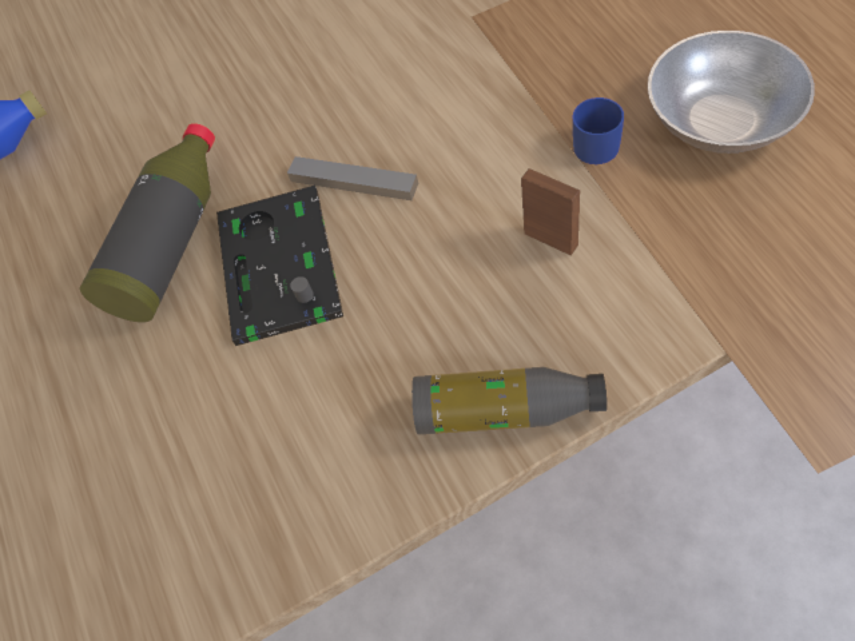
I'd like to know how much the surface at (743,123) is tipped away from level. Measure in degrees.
0 degrees
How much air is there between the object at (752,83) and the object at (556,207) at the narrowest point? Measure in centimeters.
12.9cm
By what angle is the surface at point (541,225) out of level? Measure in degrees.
90 degrees
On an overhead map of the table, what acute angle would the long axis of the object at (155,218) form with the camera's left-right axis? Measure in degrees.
76 degrees
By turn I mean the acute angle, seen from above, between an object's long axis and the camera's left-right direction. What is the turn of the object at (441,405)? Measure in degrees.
1 degree
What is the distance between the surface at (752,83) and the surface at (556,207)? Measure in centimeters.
27.2cm
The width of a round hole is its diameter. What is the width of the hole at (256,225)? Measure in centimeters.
3.6cm
